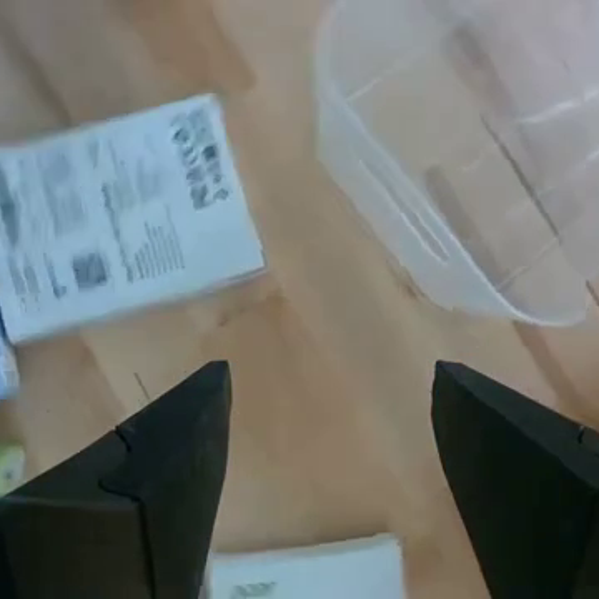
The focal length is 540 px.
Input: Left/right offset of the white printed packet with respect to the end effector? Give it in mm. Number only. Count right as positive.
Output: -86
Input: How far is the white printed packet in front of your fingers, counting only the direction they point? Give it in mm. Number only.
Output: 131
